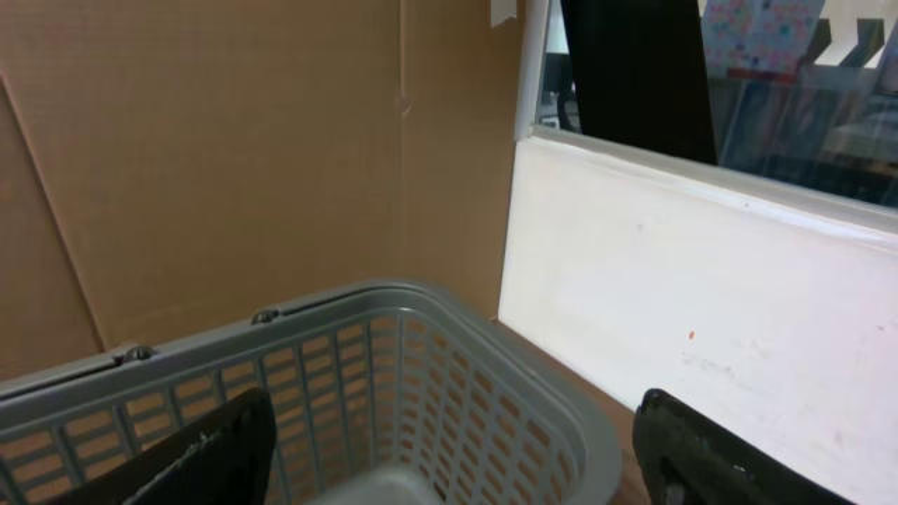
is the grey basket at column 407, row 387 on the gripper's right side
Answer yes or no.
No

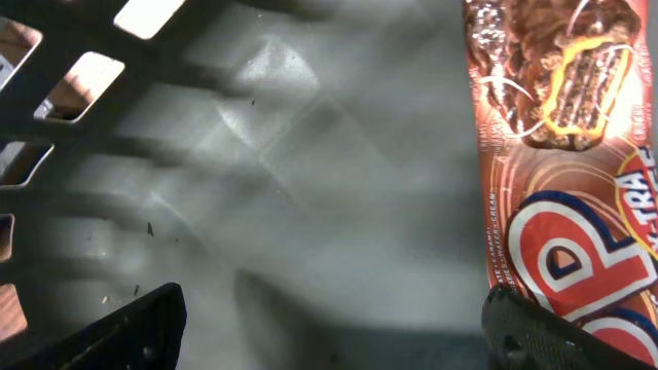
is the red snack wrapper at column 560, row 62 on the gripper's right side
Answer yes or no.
Yes

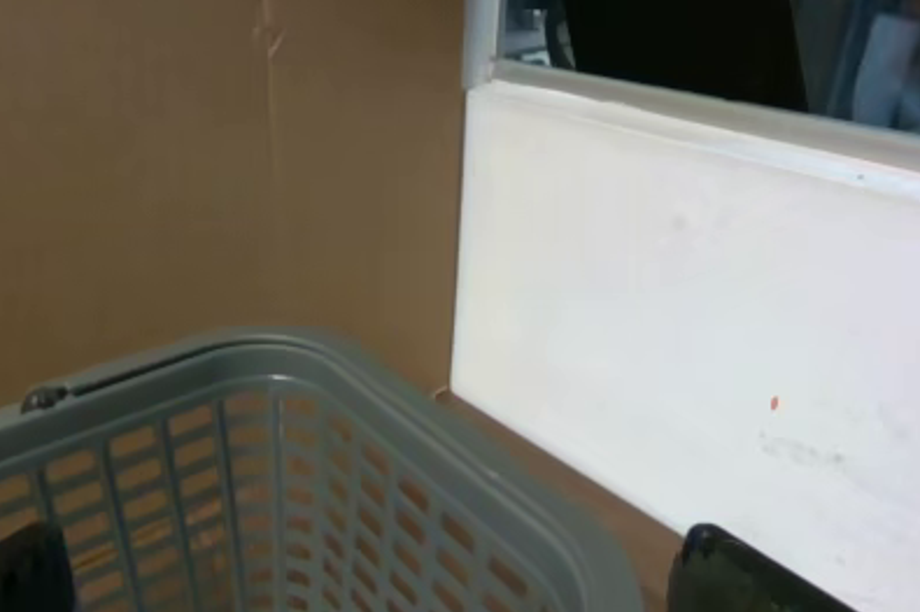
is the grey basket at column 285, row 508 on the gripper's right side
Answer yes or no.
No

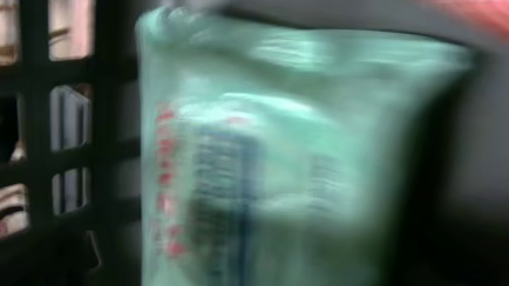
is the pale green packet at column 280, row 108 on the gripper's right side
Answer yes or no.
Yes

